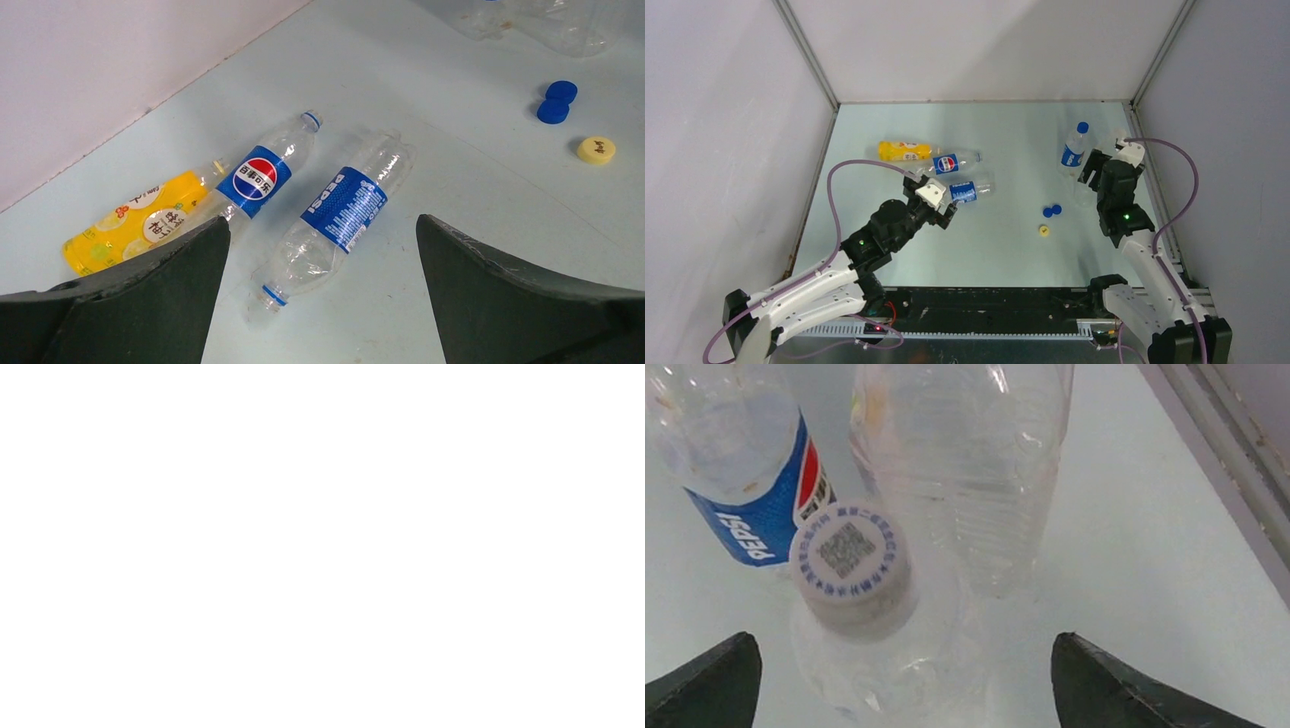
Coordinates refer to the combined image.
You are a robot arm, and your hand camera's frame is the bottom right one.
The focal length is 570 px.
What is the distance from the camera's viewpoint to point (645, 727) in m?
0.082

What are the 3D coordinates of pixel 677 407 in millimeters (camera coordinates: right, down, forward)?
(-95, -45, 177)

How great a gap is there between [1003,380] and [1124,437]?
237 millimetres

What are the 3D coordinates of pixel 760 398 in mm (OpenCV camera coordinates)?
(-76, -53, 201)

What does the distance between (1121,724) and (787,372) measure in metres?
0.390

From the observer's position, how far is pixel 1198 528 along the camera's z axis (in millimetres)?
369

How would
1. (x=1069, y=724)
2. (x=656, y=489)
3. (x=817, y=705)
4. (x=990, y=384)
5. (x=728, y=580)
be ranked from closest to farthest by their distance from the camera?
(x=1069, y=724) → (x=990, y=384) → (x=817, y=705) → (x=728, y=580) → (x=656, y=489)

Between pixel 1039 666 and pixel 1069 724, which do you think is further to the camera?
pixel 1039 666

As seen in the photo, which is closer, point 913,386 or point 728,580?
point 913,386

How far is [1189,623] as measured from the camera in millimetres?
344

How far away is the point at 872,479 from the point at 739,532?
0.230 ft

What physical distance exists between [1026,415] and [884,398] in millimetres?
46

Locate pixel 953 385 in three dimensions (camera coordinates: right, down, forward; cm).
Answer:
(-0.5, -4.9, 17.6)

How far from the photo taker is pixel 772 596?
0.348 m

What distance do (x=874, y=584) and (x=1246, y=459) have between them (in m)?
0.363

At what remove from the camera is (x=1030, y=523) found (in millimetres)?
250

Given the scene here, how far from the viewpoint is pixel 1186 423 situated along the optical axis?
409mm

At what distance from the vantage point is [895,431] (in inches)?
7.51

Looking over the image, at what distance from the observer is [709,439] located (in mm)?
187

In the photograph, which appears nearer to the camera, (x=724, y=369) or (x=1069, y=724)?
(x=1069, y=724)

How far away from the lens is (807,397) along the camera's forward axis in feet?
1.341

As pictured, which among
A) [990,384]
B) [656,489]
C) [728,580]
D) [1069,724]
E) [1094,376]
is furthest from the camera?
[1094,376]

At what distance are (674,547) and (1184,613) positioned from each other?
1.072ft
